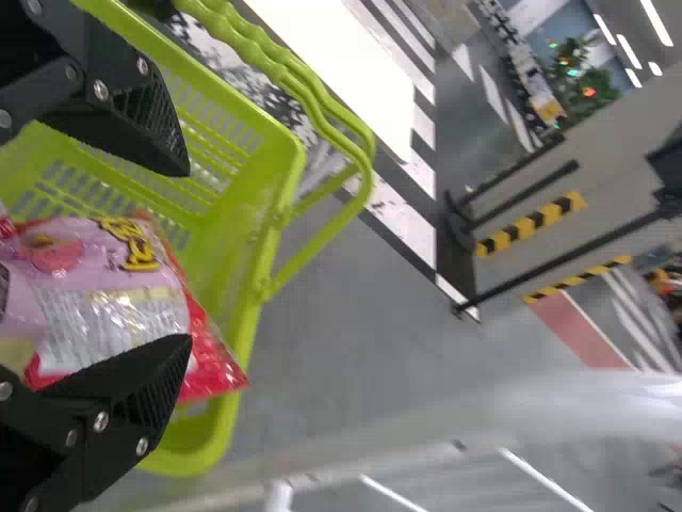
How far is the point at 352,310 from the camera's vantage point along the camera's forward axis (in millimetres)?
1815

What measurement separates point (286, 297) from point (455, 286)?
1.35 meters

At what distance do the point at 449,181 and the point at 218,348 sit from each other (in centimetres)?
321.0

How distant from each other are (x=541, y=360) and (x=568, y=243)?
834mm

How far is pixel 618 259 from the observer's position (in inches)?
109.08

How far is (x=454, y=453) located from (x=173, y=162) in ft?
0.47

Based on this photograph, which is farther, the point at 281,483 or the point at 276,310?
the point at 276,310

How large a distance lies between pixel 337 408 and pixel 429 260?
49.64 inches

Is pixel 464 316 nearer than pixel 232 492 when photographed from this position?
No

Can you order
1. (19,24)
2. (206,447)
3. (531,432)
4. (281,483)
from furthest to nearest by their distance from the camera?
1. (206,447)
2. (281,483)
3. (531,432)
4. (19,24)

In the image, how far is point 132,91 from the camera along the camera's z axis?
0.12 m

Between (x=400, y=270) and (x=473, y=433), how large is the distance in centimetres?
210.9

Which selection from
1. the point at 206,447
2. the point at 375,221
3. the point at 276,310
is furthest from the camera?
the point at 375,221

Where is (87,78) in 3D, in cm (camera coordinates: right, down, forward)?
(-6.7, -4.5, 10.7)

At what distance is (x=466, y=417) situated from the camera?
13.7 cm

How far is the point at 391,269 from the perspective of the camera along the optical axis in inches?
85.81

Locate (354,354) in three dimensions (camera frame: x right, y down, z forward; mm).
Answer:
(35, 408, 1694)

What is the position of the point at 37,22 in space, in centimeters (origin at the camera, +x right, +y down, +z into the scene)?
(-6.9, -5.2, 9.4)

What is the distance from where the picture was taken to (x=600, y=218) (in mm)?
2645

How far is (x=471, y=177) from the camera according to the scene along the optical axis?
367.0cm

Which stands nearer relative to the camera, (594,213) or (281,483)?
(281,483)

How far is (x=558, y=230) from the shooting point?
282.2cm

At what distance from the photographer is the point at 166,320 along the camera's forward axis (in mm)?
258
